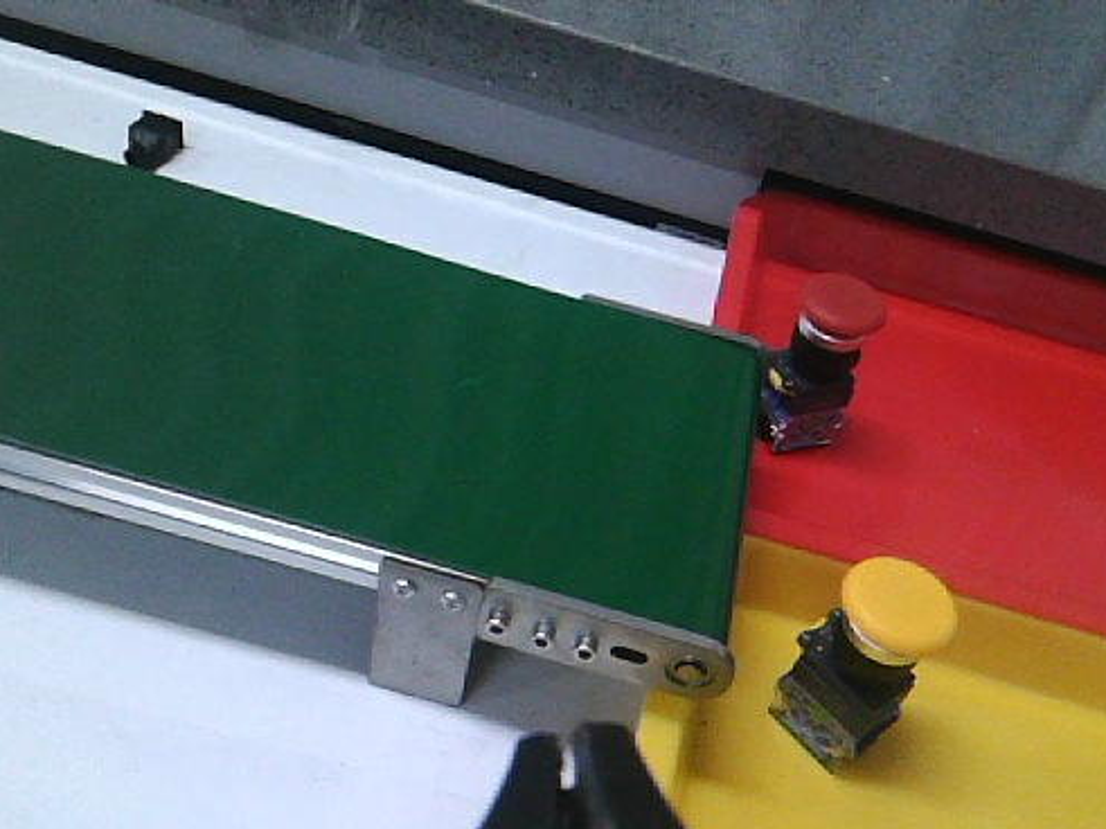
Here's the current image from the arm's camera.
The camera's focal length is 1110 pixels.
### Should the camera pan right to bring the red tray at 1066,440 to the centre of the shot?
yes

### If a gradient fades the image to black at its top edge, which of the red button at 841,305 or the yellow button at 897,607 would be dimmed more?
the red button

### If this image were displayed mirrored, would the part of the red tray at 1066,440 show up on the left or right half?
left

